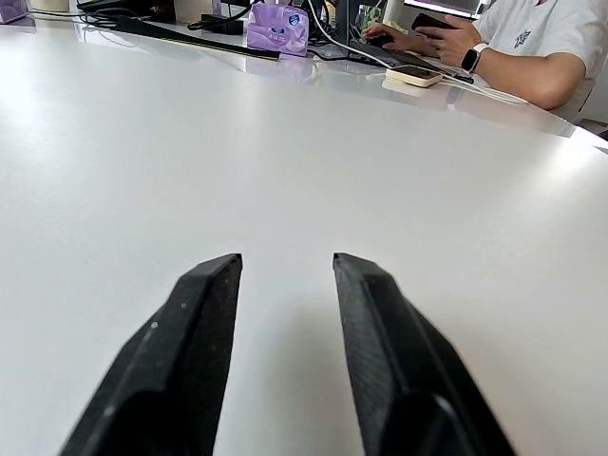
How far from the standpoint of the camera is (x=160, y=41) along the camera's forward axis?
1.566ft

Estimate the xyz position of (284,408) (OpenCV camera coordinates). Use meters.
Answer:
(-0.005, 0.052, 0.092)

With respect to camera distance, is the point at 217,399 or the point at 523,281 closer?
the point at 217,399

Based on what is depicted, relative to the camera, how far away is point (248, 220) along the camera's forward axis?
16.3cm

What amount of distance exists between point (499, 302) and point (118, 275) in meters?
0.18

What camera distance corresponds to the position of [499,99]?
0.63m

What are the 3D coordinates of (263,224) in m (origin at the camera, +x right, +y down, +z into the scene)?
(-0.020, -0.011, 0.163)

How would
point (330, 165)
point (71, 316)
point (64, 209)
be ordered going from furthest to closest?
1. point (330, 165)
2. point (64, 209)
3. point (71, 316)

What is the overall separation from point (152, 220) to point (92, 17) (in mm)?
653

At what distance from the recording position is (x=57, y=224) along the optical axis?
13.8cm

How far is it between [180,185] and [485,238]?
197 mm

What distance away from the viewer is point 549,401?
10.8cm

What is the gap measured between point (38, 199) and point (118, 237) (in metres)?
0.05

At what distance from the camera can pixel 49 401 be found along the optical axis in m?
0.08

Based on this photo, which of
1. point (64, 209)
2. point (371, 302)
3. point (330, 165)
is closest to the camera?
point (371, 302)

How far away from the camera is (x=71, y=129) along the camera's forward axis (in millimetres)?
207

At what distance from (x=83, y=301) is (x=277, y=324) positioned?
0.246 ft

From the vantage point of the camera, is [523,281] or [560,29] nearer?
[523,281]

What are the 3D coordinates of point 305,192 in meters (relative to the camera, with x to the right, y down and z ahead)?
(0.004, -0.036, 0.196)

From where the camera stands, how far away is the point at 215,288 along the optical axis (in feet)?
0.24

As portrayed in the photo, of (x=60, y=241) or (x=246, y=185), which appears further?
(x=246, y=185)

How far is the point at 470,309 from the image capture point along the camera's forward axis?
13.9cm

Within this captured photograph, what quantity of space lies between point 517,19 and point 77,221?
111.8cm
